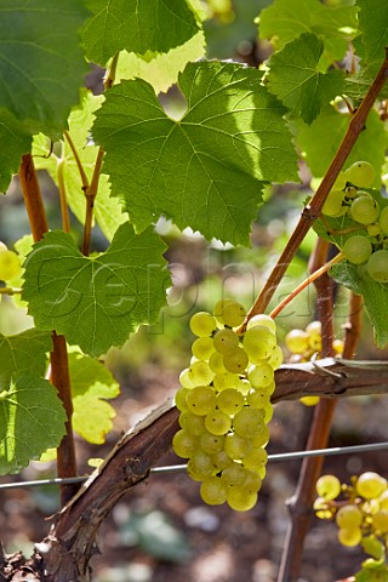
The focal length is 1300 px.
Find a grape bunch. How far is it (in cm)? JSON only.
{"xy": [228, 404], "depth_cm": 70.3}
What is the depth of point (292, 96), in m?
0.750
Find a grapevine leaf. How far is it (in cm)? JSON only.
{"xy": [195, 149], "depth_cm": 71.8}
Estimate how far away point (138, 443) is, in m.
0.736
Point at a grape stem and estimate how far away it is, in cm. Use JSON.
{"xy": [306, 284], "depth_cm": 72.0}
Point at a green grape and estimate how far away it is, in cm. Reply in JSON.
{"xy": [258, 343], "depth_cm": 69.0}
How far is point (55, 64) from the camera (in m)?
0.591
